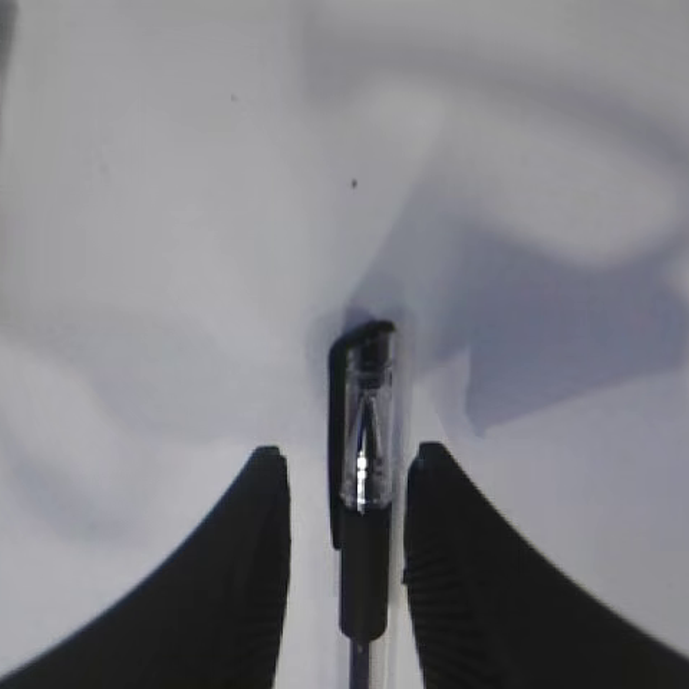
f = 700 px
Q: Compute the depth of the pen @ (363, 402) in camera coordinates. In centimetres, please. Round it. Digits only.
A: 14
